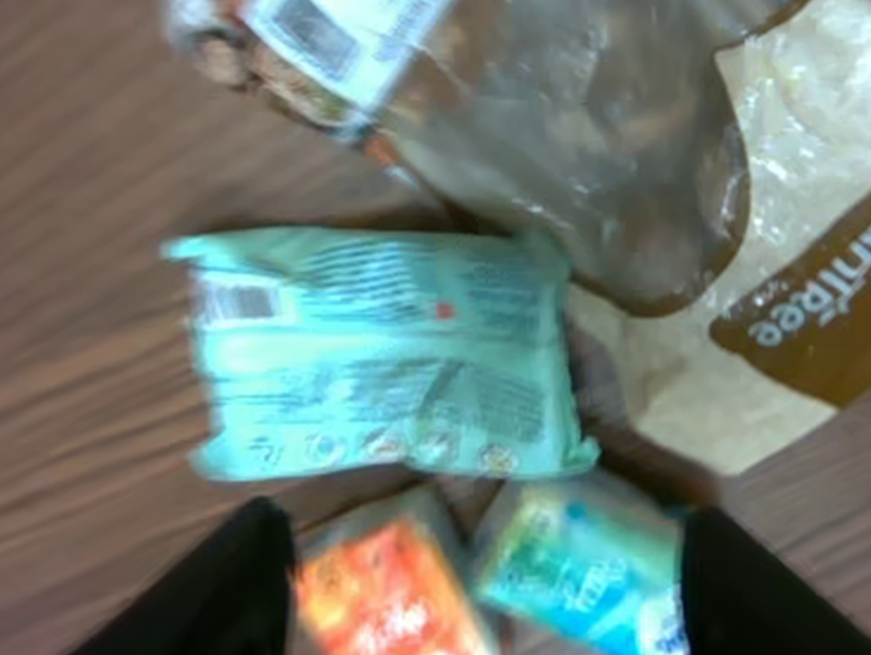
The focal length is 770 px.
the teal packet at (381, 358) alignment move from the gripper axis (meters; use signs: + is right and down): -0.036, 0.047
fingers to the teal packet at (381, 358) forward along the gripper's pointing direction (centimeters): 11.8
